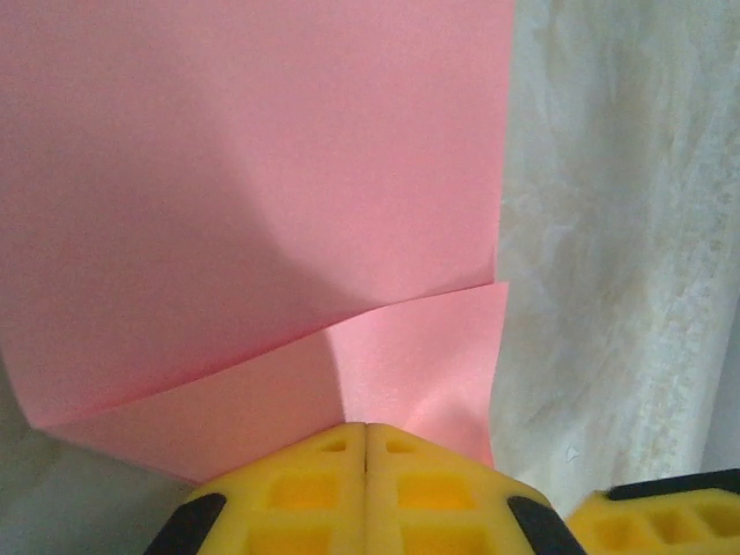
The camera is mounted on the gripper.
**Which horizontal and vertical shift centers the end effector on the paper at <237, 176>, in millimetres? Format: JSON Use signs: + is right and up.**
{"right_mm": -19, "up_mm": 56}

